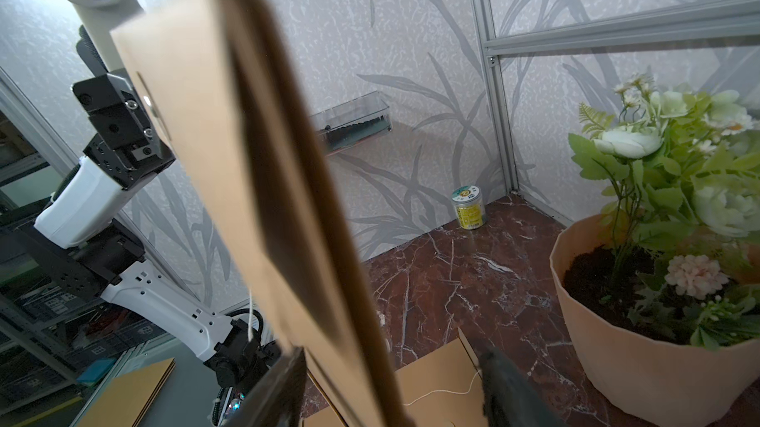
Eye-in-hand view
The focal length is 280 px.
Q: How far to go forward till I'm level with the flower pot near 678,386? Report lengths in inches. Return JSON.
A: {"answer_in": 4.3}
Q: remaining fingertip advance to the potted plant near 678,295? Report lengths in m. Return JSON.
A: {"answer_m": 0.160}
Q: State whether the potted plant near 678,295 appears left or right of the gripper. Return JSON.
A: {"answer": "right"}
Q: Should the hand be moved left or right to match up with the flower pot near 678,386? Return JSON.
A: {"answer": "right"}
